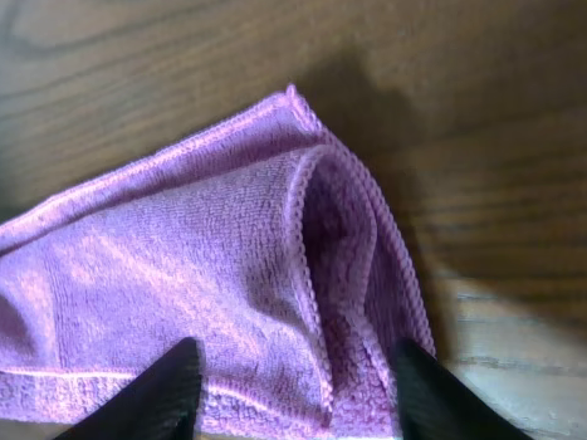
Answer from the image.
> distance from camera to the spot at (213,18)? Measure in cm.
16.3 cm
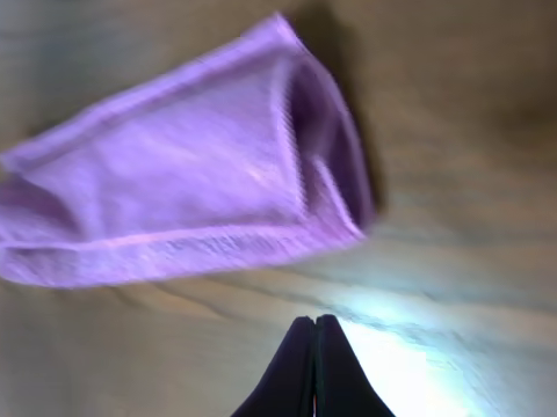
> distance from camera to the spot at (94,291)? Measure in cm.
29.9 cm
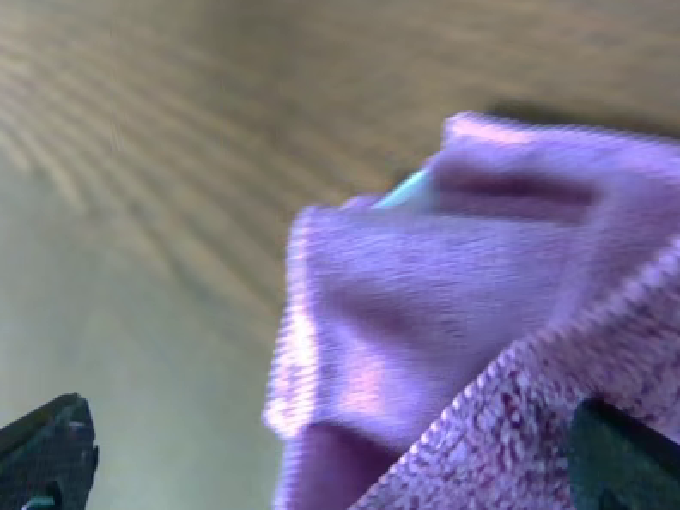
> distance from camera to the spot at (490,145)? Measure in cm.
15.3 cm
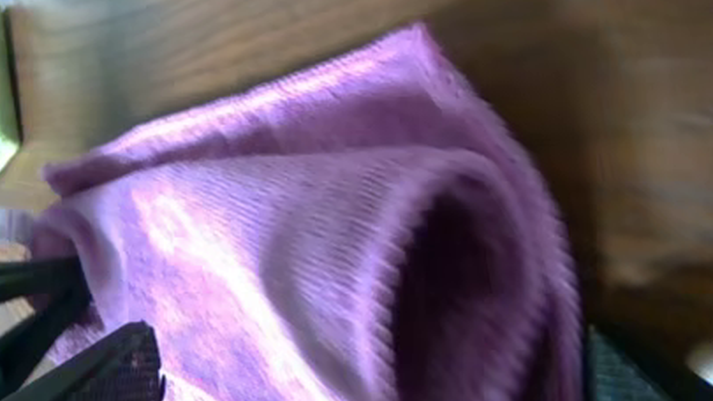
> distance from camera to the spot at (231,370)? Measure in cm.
17.1 cm
